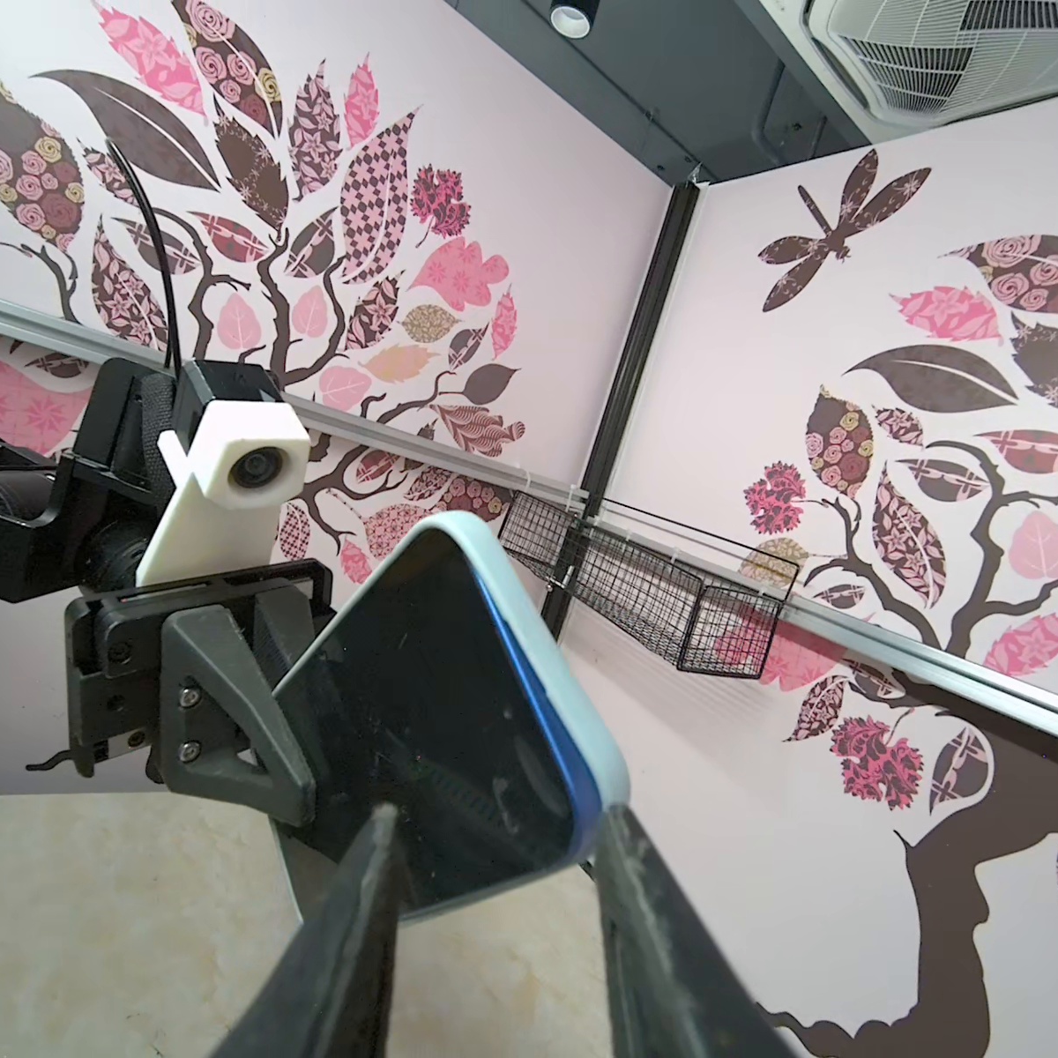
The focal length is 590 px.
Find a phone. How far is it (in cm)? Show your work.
Position in the image: (435, 703)
Endpoints: (336, 617), (495, 891)
Size in the image = sqrt((495 - 336)**2 + (891 - 617)**2) = 317 px
True size ~ 7.5 cm
Distance = focal length * true size / size in the image = 590 * 7.5 / 317 = 14.0 cm
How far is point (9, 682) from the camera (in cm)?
64.1
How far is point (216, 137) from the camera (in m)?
0.637
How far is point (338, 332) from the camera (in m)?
0.742
